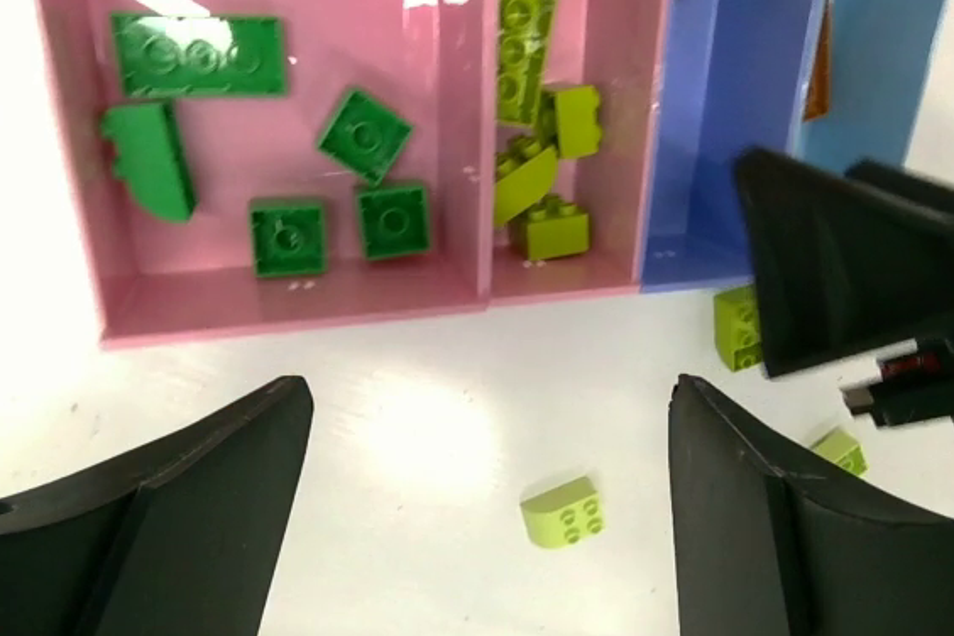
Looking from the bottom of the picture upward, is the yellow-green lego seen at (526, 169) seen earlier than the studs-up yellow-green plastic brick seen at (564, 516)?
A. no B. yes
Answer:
A
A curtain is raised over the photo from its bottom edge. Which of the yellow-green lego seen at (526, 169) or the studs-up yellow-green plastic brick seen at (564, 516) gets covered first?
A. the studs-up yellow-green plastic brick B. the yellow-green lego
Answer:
A
